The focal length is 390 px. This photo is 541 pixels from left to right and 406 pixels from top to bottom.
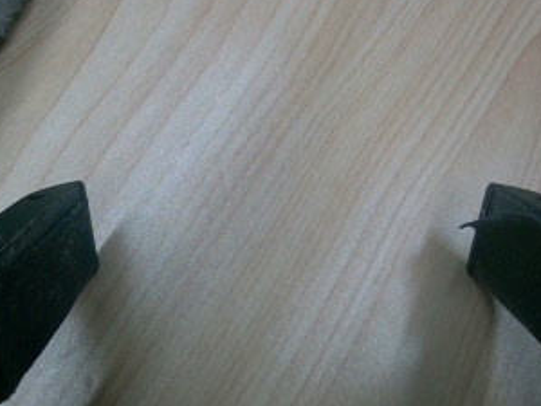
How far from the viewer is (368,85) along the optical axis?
12.0cm

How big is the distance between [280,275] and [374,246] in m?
0.03

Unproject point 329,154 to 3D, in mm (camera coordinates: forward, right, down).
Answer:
(111, 16, -14)

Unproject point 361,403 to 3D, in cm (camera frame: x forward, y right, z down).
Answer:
(8.7, 2.0, 4.5)

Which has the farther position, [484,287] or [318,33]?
[318,33]

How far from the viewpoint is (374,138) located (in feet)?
0.37

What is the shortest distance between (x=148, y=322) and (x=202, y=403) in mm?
22

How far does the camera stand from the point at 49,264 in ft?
0.22

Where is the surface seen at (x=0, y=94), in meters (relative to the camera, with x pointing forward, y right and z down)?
(0.114, -0.081, -0.033)

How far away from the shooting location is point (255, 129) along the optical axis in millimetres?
113

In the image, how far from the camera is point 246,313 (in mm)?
94

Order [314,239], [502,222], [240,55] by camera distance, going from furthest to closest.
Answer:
1. [240,55]
2. [314,239]
3. [502,222]

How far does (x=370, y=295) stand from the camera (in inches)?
3.82

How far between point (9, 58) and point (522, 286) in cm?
15.0

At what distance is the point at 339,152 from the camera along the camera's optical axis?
0.364ft

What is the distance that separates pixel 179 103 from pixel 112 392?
7.8 centimetres

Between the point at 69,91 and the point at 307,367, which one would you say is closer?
the point at 307,367

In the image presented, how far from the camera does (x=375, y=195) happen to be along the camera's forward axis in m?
0.11

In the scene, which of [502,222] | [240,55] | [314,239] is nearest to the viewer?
[502,222]

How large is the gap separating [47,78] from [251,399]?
10.8 centimetres

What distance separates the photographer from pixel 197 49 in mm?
123

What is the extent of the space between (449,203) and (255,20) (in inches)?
3.26

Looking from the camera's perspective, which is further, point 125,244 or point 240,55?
point 240,55
